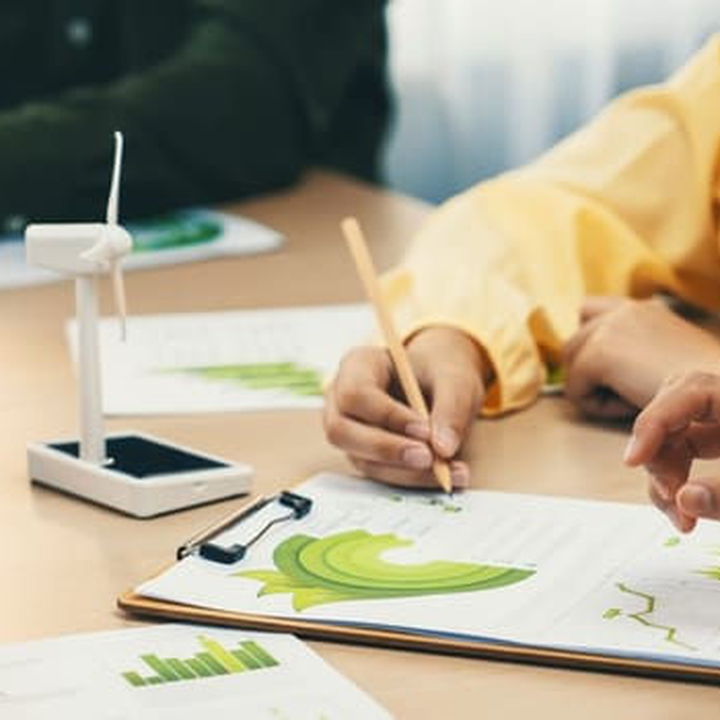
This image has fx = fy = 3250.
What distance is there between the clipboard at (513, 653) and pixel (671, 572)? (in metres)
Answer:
That's roughly 0.12 m.
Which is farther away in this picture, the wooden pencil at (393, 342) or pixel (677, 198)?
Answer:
Pixel (677, 198) is more distant.
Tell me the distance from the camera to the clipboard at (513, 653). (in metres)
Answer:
The depth is 1.35 m.
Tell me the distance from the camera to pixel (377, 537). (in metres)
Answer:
Around 1.49 m.
